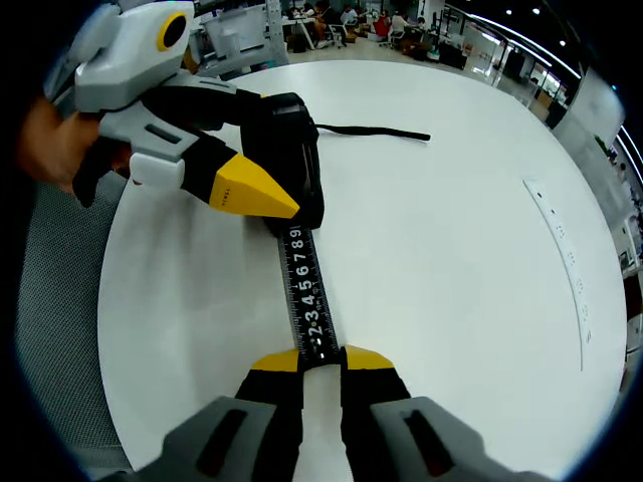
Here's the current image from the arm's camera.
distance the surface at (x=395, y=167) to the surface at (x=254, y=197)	14.5 cm
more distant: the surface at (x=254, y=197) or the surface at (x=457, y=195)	The surface at (x=457, y=195)
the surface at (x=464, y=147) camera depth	20.9 cm
